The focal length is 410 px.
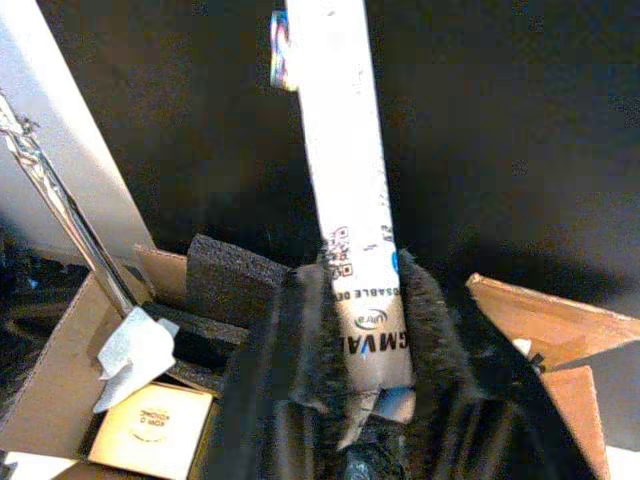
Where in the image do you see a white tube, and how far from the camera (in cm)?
(340, 170), 9.4 cm

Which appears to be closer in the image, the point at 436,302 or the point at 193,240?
the point at 436,302

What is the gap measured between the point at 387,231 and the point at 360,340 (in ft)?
0.083

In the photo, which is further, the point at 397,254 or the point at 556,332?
the point at 556,332

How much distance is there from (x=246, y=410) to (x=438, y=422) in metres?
0.032

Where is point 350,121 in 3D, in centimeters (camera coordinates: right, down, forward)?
(0.7, -2.6, 9.4)

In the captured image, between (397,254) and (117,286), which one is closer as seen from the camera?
(397,254)

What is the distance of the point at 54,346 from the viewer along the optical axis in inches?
13.31

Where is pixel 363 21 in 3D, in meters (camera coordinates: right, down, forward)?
(0.011, -0.051, 0.097)

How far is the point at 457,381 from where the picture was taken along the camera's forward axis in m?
0.064

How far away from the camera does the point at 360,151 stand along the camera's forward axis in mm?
94

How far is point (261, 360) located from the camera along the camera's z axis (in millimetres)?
69

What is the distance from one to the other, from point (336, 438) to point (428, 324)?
26mm

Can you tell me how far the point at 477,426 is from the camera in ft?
0.205

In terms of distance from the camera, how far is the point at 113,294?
373 mm

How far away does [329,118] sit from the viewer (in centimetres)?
9.4

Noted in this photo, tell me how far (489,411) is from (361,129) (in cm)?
6.4

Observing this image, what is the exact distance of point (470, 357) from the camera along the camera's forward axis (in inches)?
2.61
